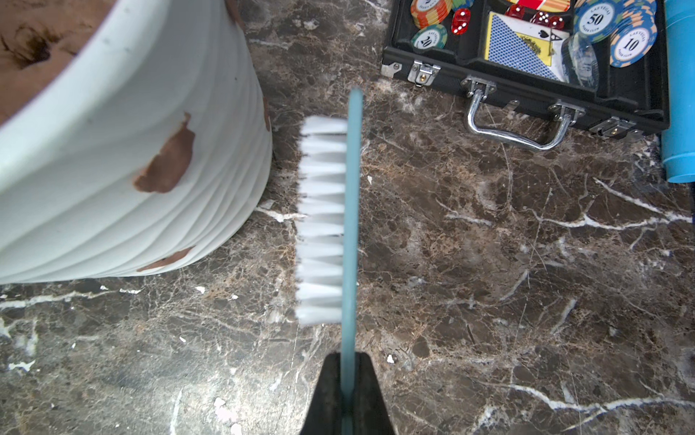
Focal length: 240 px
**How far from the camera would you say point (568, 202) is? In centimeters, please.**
~26.1 centimetres

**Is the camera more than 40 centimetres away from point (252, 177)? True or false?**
false

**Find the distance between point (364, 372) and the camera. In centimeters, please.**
~7.9 centimetres

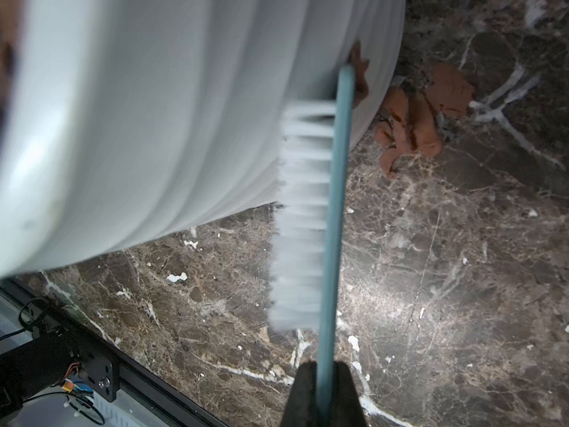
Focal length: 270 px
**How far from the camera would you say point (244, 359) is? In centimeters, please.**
~27.7 centimetres

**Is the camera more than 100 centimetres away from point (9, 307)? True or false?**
false

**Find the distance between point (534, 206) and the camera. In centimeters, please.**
~14.1 centimetres

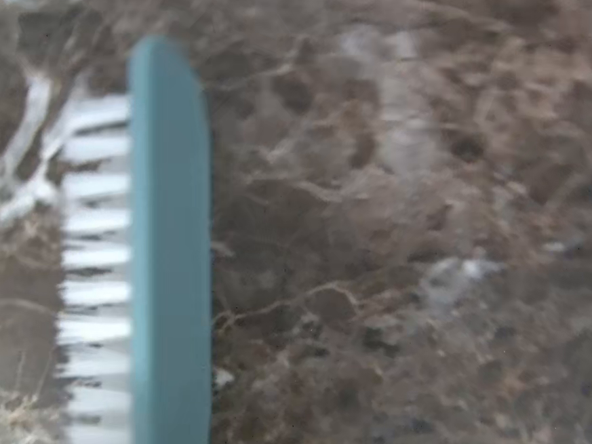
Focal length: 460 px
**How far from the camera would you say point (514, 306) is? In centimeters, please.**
~11.1 centimetres

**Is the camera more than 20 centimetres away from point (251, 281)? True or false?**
false

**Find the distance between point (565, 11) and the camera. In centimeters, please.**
~12.6 centimetres

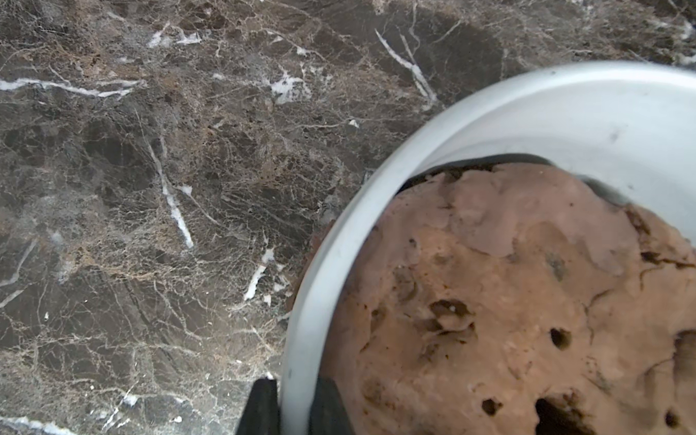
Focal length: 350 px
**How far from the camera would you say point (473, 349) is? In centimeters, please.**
~12.2 centimetres

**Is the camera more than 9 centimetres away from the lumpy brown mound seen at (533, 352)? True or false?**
true

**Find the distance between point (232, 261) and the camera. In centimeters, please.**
~24.6 centimetres

